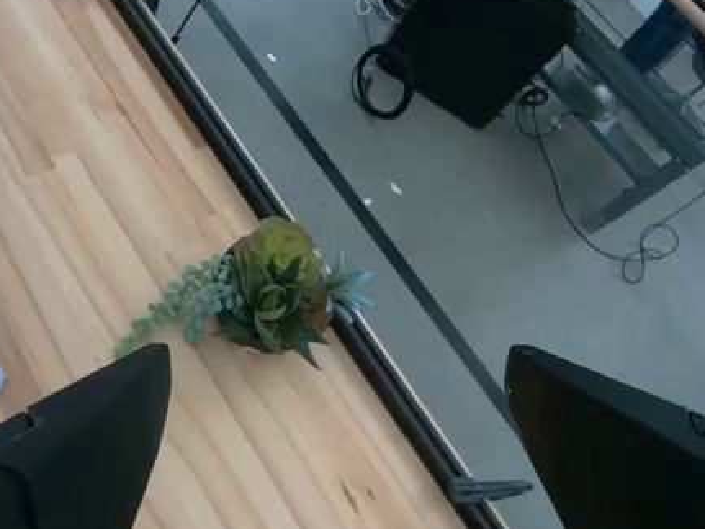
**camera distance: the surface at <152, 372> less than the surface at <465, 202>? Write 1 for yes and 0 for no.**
1

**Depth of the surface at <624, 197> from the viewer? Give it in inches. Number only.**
102.5

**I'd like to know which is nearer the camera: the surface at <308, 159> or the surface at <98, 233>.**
surface at <98, 233>

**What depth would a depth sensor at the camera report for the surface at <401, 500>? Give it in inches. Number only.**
18.2

